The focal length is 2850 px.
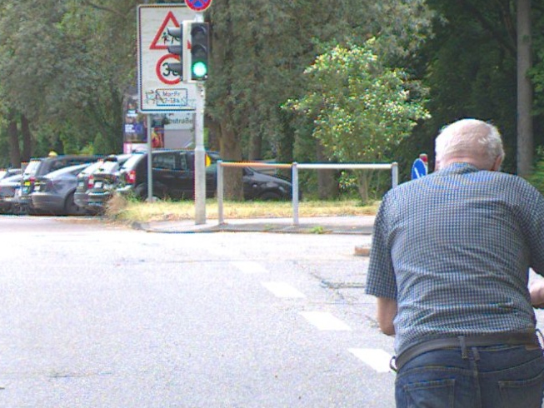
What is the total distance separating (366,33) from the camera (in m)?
51.0

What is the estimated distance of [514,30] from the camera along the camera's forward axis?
63.4 metres

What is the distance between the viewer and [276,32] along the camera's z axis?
50.1m

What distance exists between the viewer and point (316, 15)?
50155 mm

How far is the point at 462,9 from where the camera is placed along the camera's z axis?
2403 inches

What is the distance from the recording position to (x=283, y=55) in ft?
172

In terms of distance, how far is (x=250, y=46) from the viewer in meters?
52.8
